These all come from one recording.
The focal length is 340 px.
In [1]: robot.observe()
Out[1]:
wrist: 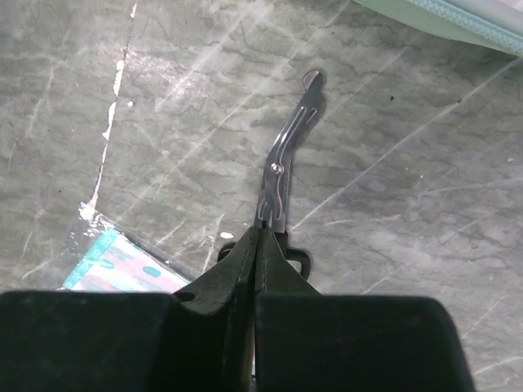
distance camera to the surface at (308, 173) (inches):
7.6
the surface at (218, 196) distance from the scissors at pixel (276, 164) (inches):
1.6
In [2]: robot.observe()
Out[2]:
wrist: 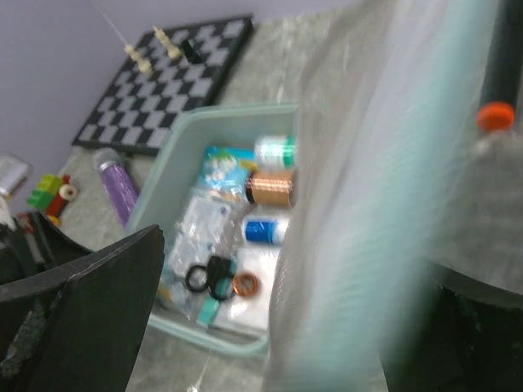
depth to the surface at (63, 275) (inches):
3.5
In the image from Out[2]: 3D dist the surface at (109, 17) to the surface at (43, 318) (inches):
35.1
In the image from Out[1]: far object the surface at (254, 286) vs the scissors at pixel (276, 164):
scissors at pixel (276, 164)
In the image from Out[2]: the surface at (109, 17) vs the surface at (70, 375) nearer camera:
surface at (70, 375)
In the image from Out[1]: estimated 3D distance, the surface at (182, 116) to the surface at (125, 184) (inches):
2.3
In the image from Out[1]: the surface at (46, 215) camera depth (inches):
8.7
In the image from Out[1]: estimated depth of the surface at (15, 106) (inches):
7.2
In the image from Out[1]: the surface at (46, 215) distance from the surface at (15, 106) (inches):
2.8
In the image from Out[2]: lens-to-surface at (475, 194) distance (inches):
12.5
